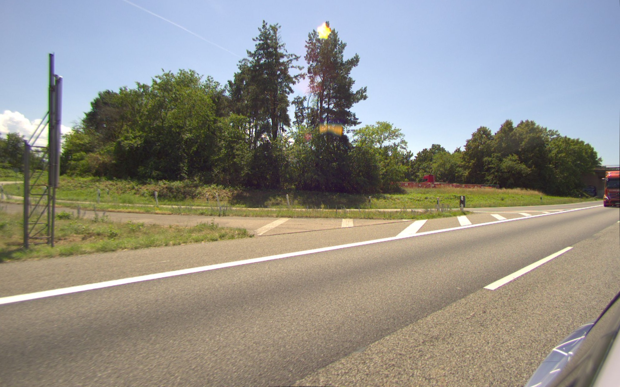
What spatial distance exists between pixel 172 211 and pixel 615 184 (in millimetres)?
42560

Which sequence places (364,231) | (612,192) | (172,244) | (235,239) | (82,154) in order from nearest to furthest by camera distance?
(172,244), (235,239), (364,231), (612,192), (82,154)

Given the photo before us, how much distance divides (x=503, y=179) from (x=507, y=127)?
12510mm

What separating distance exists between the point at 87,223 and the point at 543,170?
89.1 m

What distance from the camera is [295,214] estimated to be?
16.2 m

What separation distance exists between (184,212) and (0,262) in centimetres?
1030

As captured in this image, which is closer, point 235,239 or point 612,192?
point 235,239

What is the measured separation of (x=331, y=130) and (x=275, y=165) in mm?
6888

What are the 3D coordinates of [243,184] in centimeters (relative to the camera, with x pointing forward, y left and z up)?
(3427, 665, 58)

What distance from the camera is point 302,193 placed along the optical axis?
31571 millimetres

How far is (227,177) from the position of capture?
115ft

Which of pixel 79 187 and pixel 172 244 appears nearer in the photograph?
pixel 172 244

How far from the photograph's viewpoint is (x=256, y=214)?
16.1 meters

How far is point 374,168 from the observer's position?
37.5m

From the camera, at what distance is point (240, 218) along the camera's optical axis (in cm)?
1439

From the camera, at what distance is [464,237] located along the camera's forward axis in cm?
977

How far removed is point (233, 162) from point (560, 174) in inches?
2886

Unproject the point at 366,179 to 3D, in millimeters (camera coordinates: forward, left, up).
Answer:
(35855, -6815, 1073)

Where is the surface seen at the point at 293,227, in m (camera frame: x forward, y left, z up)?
(11.56, 0.46, -1.31)

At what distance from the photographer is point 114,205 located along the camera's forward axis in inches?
714

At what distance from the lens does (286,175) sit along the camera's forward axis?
33970 mm

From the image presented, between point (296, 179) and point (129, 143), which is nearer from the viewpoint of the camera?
point (296, 179)

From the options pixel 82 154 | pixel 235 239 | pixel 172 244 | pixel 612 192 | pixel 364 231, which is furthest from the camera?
pixel 82 154
